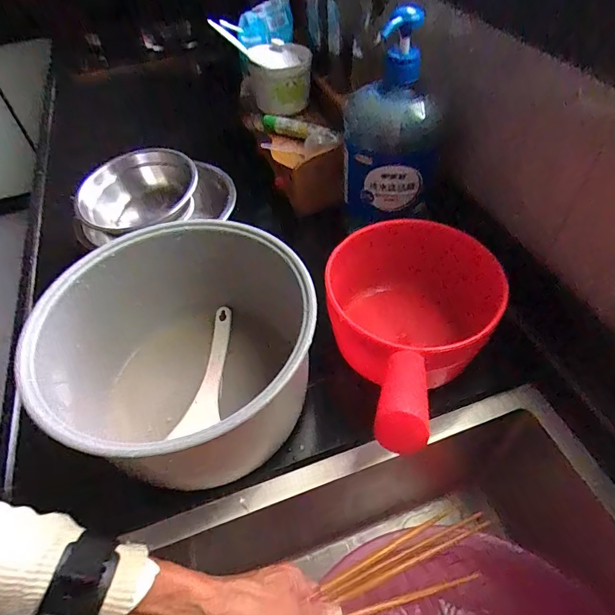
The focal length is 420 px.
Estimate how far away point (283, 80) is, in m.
0.65
